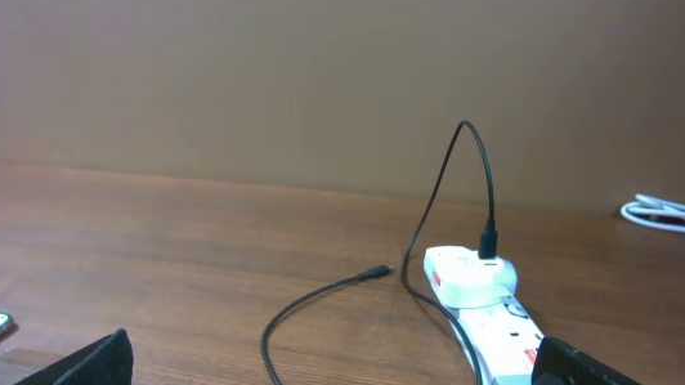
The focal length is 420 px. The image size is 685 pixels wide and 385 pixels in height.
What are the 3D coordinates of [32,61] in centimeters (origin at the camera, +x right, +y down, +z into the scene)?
(-47.9, -20.3, 63.4)

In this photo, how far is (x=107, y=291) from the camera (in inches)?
15.79

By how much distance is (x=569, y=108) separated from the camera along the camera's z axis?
567 millimetres

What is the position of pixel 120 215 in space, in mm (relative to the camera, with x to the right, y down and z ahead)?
(-296, 31, 547)

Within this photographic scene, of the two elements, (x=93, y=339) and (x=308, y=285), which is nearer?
(x=93, y=339)

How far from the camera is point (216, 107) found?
62.7 centimetres

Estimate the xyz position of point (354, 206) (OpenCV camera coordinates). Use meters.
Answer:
(0.017, 0.021, 0.599)

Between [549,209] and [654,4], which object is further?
[549,209]

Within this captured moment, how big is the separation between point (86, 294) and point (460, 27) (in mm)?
528

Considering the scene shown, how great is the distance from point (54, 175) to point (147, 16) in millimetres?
303

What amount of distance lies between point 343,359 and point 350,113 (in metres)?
0.369

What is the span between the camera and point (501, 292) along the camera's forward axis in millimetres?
357

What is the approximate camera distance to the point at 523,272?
460 mm

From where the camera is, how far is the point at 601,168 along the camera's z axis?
59.1cm

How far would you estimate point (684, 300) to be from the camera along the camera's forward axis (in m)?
0.425

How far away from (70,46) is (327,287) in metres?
0.542

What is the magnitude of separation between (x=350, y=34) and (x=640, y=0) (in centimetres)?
35.0

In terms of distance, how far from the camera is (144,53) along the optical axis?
1.995ft

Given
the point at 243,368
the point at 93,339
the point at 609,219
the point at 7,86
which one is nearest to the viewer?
the point at 243,368

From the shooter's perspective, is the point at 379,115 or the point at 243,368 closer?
the point at 243,368

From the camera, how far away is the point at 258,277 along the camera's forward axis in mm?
434

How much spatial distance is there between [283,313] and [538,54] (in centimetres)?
45.2

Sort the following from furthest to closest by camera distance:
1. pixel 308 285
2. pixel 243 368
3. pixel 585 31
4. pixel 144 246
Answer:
pixel 585 31 → pixel 144 246 → pixel 308 285 → pixel 243 368
